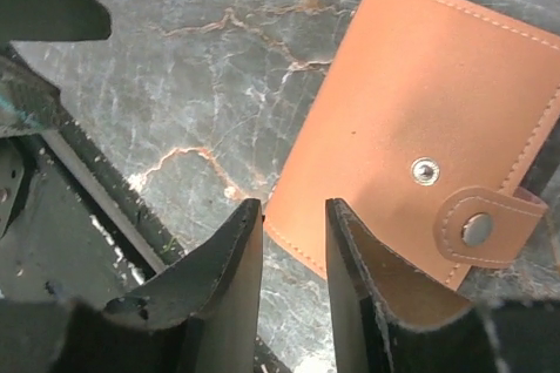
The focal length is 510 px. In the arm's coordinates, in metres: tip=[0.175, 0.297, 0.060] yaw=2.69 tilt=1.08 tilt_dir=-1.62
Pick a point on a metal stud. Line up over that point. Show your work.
Metal stud: at (425, 173)
Where the gripper would land: (375, 202)
Offset right in the picture ≈ 0.027 m
Offset up in the picture ≈ 0.011 m
Picture right, in the arm's axes = (cos(yaw), sin(yaw)) = (cos(2.69), sin(2.69)) = (-0.900, 0.436)
Picture up, in the arm's axes = (-sin(yaw), cos(yaw)) = (-0.436, -0.900)
Move = offset right × picture right + offset up × picture up = 0.027 × (-0.900, 0.436) + 0.011 × (-0.436, -0.900) = (-0.029, 0.002) m
New position = tip + move = (0.175, 0.297) + (-0.029, 0.002) = (0.146, 0.299) m
Length of the move = √((-0.029)² + 0.002²) = 0.029 m
Lined up before the move (within 0.02 m)? 0.029 ≥ 0.02, so no
